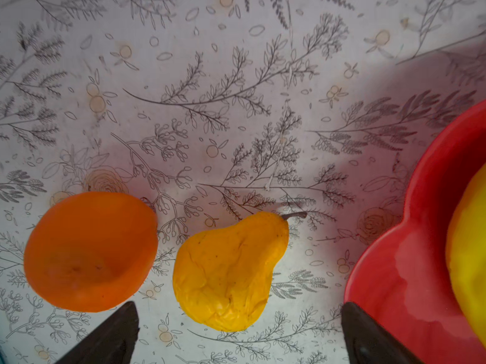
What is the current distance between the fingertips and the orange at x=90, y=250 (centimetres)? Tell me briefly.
The gap from the gripper tips to the orange at x=90, y=250 is around 9.4 centimetres.
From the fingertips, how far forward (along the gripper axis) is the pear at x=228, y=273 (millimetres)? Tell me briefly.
The along-axis distance from the fingertips to the pear at x=228, y=273 works out to 27 millimetres.
